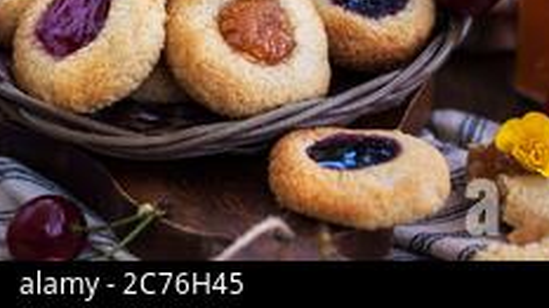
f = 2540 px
Prompt: depth from camera for the almond cookie at [359, 177]
Report lengths in cm. Answer in a sentence.
Response: The scene depth at the almond cookie at [359, 177] is 70.5 cm.

Prompt: Tell me the distance from the camera to the wicker basket at [130, 118]. Report lengths in cm. Answer in a sentence.
Response: The wicker basket at [130, 118] lies at roughly 75.7 cm from the camera.

Prompt: Depth of the point at [222, 67] from the viewer? Report lengths in cm. Answer in a sentence.
Response: Relative to the camera, the point at [222, 67] sits at a depth of 73.8 cm.

Prompt: How far does the point at [48, 3] lie from the point of view of this shot? Report lengths in cm. Answer in a sentence.
Response: From the viewpoint of this photo, the point at [48, 3] is 77.3 cm away.

Prompt: How far back from the lens is the point at [444, 12]? Report lengths in cm. Tell me briefly.
Response: The point at [444, 12] is at a depth of 80.1 cm.

